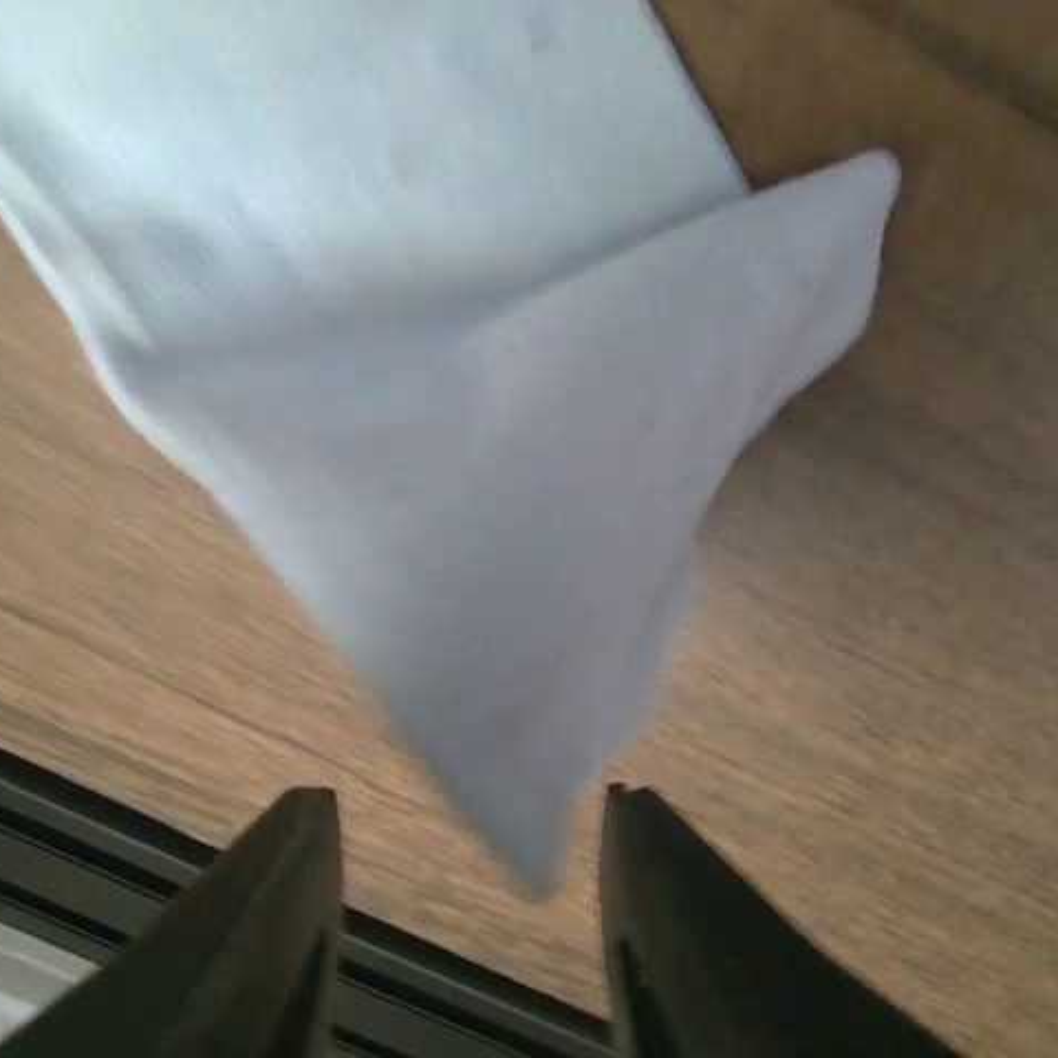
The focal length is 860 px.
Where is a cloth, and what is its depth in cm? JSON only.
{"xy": [428, 274], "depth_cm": 10.4}
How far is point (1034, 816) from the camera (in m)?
0.134
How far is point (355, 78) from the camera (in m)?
0.094
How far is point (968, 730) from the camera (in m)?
0.128
